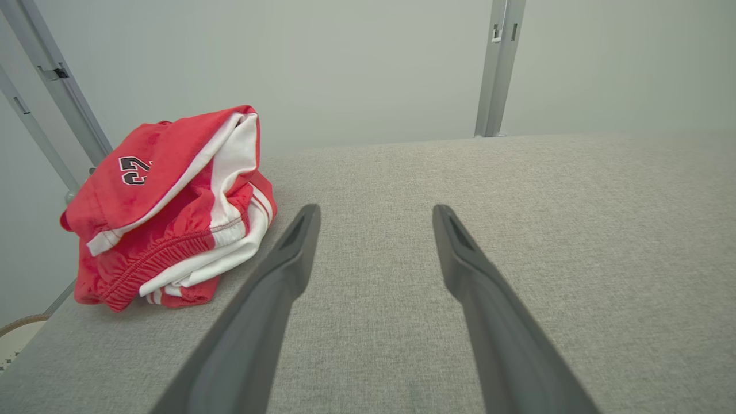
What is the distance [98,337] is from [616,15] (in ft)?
3.330

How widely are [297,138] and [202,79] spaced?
9.76 inches

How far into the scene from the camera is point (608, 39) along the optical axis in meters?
0.637

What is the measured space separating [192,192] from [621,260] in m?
0.342

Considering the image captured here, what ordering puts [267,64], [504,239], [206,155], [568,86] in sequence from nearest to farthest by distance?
[206,155] < [504,239] < [267,64] < [568,86]

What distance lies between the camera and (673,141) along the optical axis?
396mm

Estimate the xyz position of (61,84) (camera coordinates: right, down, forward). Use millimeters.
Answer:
(-704, -256, 598)

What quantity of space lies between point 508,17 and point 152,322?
78.6 centimetres

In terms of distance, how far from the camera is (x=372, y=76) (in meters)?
0.654

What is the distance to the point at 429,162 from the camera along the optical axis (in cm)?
37.0

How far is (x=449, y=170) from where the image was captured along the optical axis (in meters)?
0.345

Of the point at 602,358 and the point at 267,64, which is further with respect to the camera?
the point at 267,64

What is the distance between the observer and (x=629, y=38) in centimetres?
63.7

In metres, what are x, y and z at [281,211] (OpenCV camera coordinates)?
(-0.094, 0.016, 0.302)

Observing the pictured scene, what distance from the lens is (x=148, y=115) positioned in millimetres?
665

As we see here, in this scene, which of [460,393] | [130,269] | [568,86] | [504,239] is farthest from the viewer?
[568,86]

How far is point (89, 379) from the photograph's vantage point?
17.4 cm

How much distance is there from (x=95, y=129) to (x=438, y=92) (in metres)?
0.860

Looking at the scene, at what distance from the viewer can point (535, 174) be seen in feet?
1.064

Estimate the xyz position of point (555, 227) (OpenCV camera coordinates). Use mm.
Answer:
(167, 29, 250)

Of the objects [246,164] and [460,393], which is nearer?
[460,393]

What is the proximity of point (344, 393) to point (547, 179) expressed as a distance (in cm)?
29.4

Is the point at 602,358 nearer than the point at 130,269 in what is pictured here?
Yes
